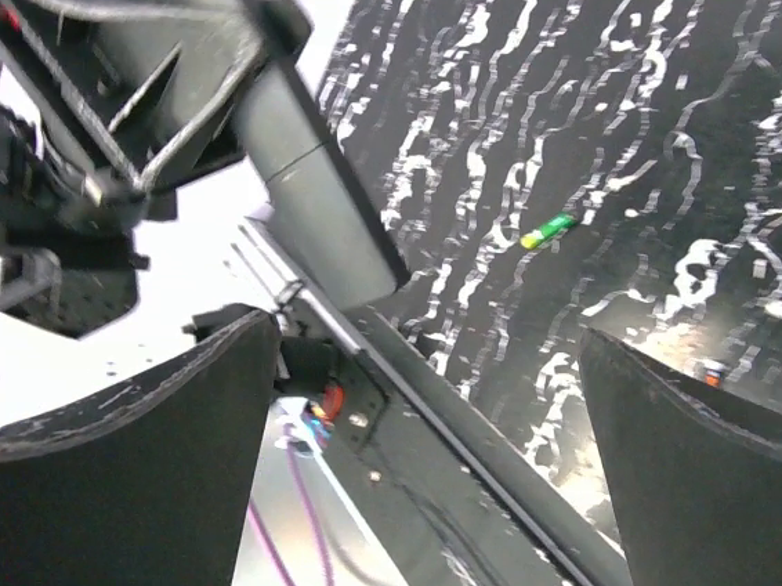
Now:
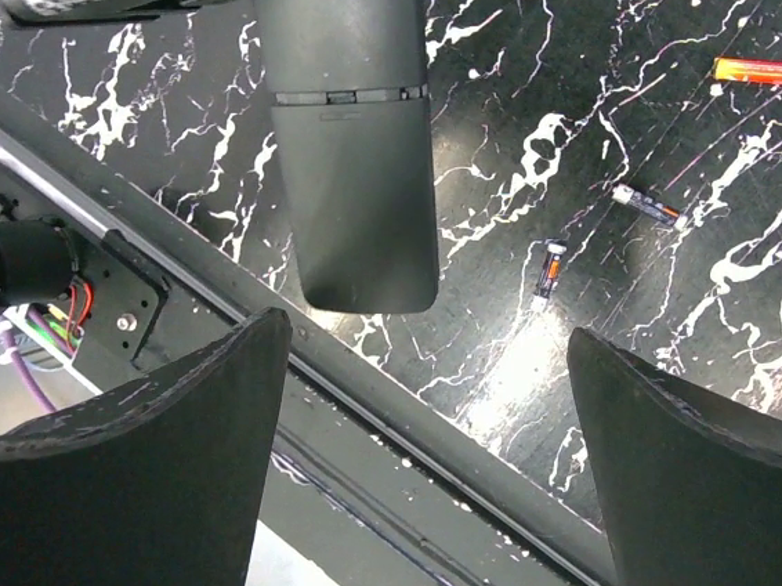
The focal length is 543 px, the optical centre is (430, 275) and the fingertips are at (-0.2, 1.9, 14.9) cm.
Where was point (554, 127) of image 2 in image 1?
[709, 252]
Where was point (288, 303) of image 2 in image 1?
[476, 413]
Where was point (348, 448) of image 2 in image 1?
[515, 559]
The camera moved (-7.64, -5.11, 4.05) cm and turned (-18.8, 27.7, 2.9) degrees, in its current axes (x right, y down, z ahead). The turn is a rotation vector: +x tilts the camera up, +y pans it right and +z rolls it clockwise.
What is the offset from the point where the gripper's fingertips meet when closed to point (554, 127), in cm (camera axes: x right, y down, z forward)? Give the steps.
Match in image 1: (709, 252)
Lens distortion: small
With the camera's turn undone = (709, 252) rotated by (18.8, -27.7, -2.9) degrees = (426, 67)
Parallax in x = 426 - 554 = -128 px
Pixels from centre = 426 - 430 = -4 px
Depth = (focal length * move right - pixels from centre * move ahead) / parallax = (543 * (-7.64) - (-4) * 4.05) / (-128) = (-4148.52 - (-16.2)) / (-128) = -4132.32 / (-128) = 32.3 cm
Right of the camera = (x - centre x) * depth / focal length = (554 - 430) * 32.3 / 543 = 7.4 cm
Down from the camera = (y - centre y) * depth / focal length = (127 - 275) * 32.3 / 543 = -8.8 cm
Offset = (right, down, depth) - fingertips = (7.4, -8.8, 32.3) - (-0.2, 1.9, 14.9) = (7.6, -10.7, 17.4) cm
Is that point where the fingertips would close? no
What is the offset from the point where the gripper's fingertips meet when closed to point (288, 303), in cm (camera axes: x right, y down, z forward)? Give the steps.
Match in image 1: (476, 413)
Lens distortion: small
With the camera's turn undone = (476, 413) rotated by (18.8, -27.7, -2.9) degrees = (204, 236)
Parallax in x = 204 - 288 = -84 px
Pixels from centre = 204 - 430 = -226 px
Depth = (focal length * move right - pixels from centre * move ahead) / parallax = (543 * (-7.64) - (-226) * 4.05) / (-84) = (-4148.52 - (-915.3)) / (-84) = -3233.22 / (-84) = 38.5 cm
Right of the camera = (x - centre x) * depth / focal length = (288 - 430) * 38.5 / 543 = -10.1 cm
Down from the camera = (y - centre y) * depth / focal length = (303 - 275) * 38.5 / 543 = 2.0 cm
Offset = (right, down, depth) - fingertips = (-10.1, 2.0, 38.5) - (-0.2, 1.9, 14.9) = (-9.9, 0.1, 23.6) cm
Is that point where the fingertips would close? no
